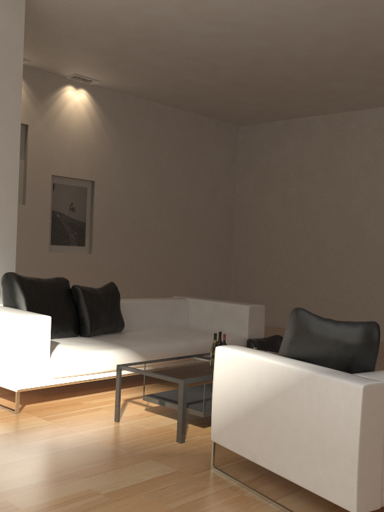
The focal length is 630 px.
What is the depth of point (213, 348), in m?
4.755
